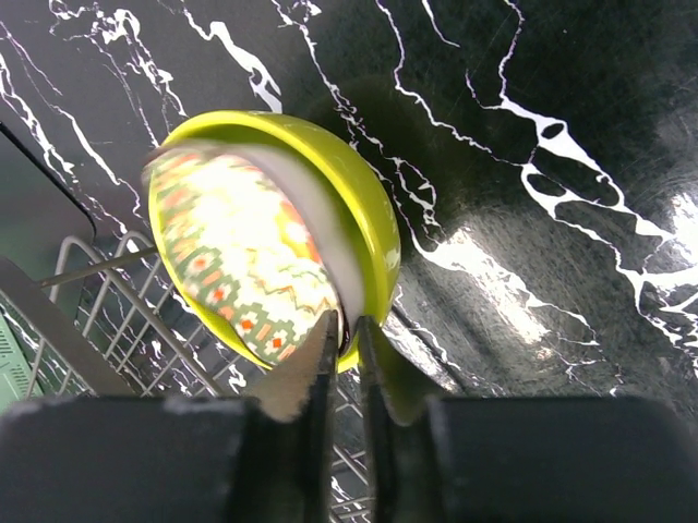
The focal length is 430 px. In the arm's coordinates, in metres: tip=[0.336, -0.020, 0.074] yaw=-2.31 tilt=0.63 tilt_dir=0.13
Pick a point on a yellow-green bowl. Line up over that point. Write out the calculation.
Yellow-green bowl: pixel (377, 222)
Spot straight below the gripper: (348, 321)
Gap right in the image ≈ 0.002 m
Gap up in the image ≈ 0.032 m
Image right, in the arm's axes = (cos(yaw), sin(yaw)) = (cos(-2.31), sin(-2.31)) = (-0.674, -0.739)
Image up, in the arm's axes = (-sin(yaw), cos(yaw)) = (0.739, -0.674)
Move = gap right × image right + gap up × image up = 0.002 × (-0.674, -0.739) + 0.032 × (0.739, -0.674) = (0.022, -0.023) m
Target = tip + move = (0.336, -0.020) + (0.022, -0.023) = (0.358, -0.043) m
Length of the move = √(0.022² + (-0.023)²) = 0.032 m
Lined up before the move (within 0.02 m)? 0.032 ≥ 0.02, so no
